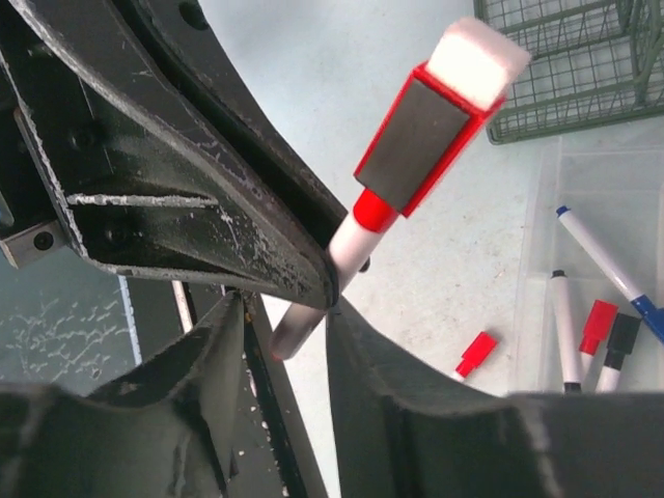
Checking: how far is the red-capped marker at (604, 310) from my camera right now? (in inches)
Approximately 10.6 inches
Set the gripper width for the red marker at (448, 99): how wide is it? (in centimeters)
Approximately 1.3 centimeters
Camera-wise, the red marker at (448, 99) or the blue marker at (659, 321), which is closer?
The red marker
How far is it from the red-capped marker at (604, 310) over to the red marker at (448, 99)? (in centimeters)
Approximately 27.0 centimeters
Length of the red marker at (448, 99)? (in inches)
Approximately 2.1 inches
